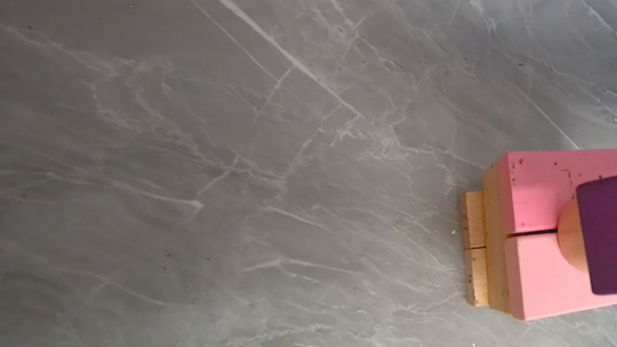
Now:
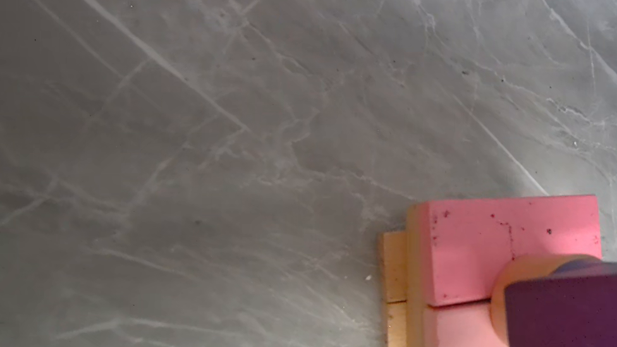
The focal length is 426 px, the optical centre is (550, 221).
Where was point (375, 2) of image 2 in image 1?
[449, 12]
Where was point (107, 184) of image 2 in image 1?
[270, 159]
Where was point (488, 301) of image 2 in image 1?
[556, 230]
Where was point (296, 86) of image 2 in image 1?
[394, 82]
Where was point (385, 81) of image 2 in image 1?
[460, 75]
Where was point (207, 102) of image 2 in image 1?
[333, 96]
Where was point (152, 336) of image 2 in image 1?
[302, 272]
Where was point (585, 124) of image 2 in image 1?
out of view
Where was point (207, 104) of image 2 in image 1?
[333, 98]
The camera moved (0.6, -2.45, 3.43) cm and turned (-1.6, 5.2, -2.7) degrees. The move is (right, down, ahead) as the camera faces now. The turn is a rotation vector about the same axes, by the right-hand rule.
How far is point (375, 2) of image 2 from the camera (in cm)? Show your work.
In image 1: (449, 12)
Lens distortion: small, but non-square pixels can throw off triangulation
Estimated depth ~ 17.4 cm
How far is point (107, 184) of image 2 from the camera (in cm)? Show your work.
In image 1: (270, 159)
Lens distortion: small
With the camera's turn undone = (270, 159) rotated by (1.6, -5.2, 2.7) degrees = (213, 127)
Disparity in x = 213 - 107 = 106 px
Pixels from centre = 213 - 550 = -337 px
Depth = (focal length * move right - pixels from centre * move ahead) / disparity = (426 * 0.6 - (-337) * 3.43) / 106 = (255.6 - (-1155.91)) / 106 = 1411.51 / 106 = 13.3 cm
